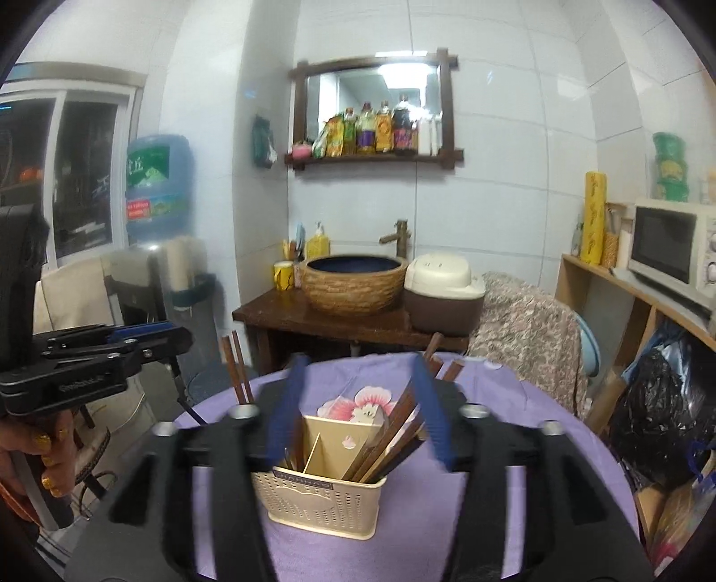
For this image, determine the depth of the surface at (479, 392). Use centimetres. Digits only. 47
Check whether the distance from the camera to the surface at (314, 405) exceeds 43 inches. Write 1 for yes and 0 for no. 0
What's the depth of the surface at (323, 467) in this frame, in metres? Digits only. 0.25
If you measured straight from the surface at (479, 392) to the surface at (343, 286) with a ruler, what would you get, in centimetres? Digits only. 49
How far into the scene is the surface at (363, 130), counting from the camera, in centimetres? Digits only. 99
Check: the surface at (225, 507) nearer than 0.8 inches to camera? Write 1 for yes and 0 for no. 0
